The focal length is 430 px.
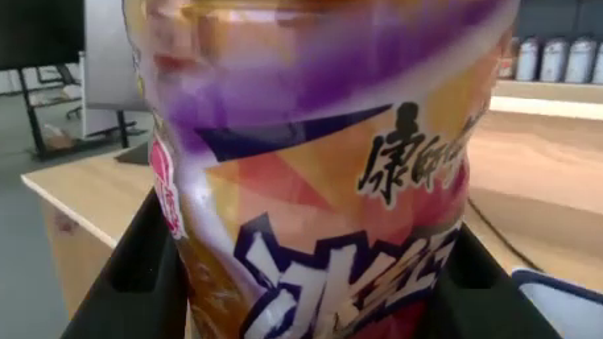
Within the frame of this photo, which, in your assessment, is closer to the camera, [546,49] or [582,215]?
[582,215]

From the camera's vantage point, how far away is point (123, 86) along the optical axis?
1.050 metres

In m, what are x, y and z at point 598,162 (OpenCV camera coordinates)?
(0.411, -0.009, 0.647)

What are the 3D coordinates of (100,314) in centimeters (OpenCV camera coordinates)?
(-3.4, 2.5, 7.0)

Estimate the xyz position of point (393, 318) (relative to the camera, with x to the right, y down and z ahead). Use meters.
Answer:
(0.017, 0.028, 0.082)

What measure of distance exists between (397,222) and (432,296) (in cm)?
2.3

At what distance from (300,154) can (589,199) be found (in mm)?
736

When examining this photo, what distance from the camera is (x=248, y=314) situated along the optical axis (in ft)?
0.252

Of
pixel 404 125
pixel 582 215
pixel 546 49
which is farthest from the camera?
pixel 546 49

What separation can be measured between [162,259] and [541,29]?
7.610ft

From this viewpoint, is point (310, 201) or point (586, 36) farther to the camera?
point (586, 36)

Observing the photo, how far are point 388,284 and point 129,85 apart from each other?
108.5cm

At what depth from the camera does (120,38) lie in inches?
40.41

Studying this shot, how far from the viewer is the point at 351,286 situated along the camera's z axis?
7.3 centimetres

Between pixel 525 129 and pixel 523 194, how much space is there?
0.106m

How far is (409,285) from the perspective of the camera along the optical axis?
7.9 centimetres

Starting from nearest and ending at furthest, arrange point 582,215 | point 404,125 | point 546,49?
point 404,125 < point 582,215 < point 546,49

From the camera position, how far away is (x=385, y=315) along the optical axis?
8.0 centimetres

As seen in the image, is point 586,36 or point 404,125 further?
point 586,36

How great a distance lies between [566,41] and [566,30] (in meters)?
0.045

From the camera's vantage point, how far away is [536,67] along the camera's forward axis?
1964mm

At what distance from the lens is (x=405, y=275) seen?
7.7 centimetres

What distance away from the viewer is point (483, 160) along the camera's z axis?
0.752 m
